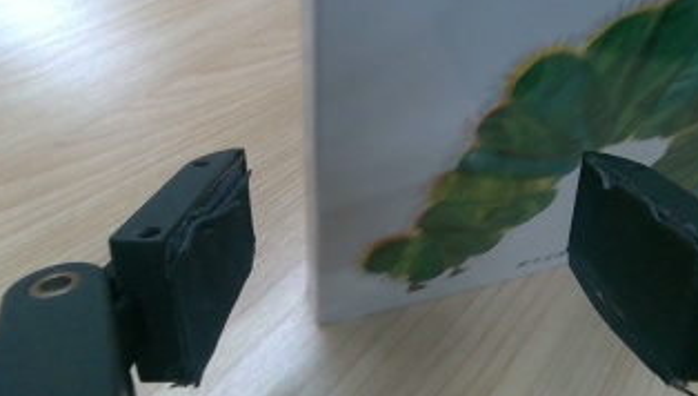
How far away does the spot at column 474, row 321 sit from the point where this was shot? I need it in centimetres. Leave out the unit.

16.0

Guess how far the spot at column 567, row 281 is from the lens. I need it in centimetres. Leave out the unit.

17.0

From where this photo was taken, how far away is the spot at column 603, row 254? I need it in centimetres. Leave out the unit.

8.6

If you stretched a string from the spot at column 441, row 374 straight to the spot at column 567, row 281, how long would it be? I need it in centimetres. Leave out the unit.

6.0

